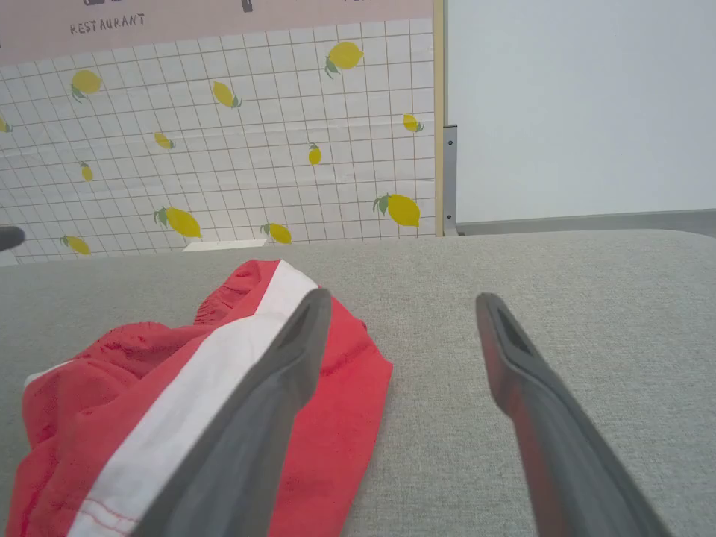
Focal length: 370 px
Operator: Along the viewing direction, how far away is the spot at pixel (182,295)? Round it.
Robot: Roughly 0.37 m.
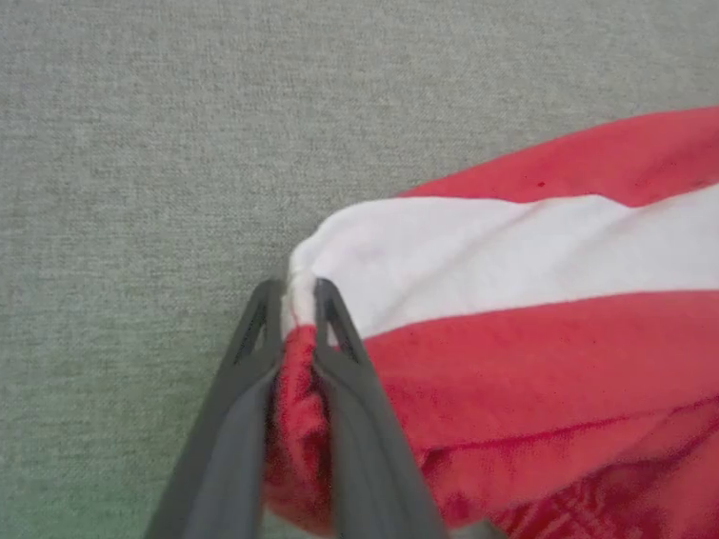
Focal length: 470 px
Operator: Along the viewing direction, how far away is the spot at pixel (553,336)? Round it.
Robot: Roughly 0.12 m.
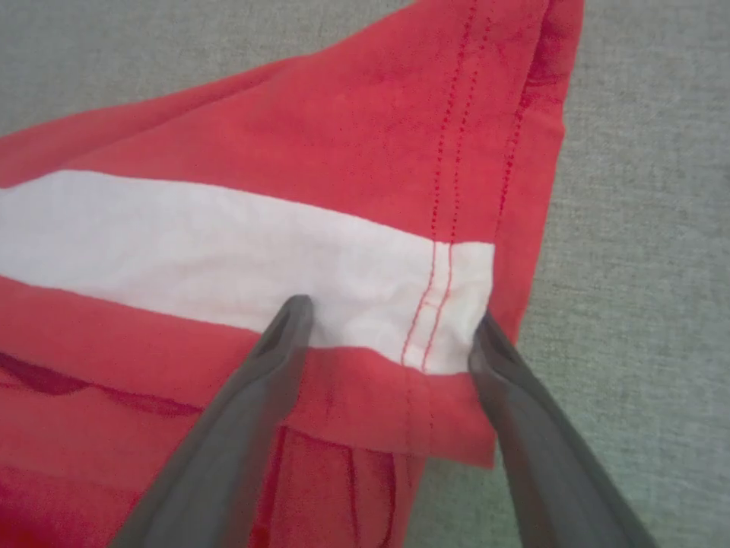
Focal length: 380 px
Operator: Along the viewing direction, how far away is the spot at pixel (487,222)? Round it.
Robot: Roughly 0.10 m.
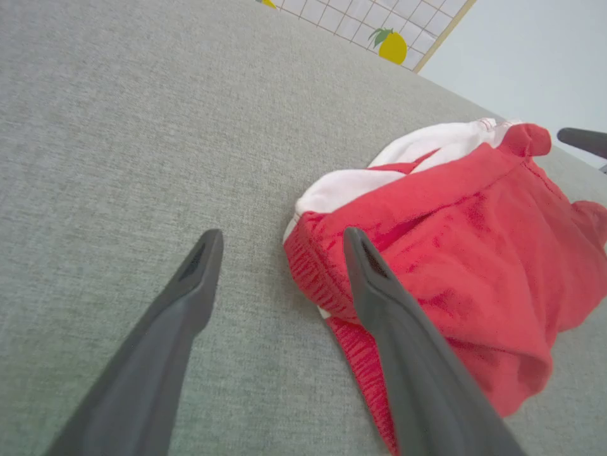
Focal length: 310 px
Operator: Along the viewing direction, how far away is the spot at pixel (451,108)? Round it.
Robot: Roughly 0.34 m.
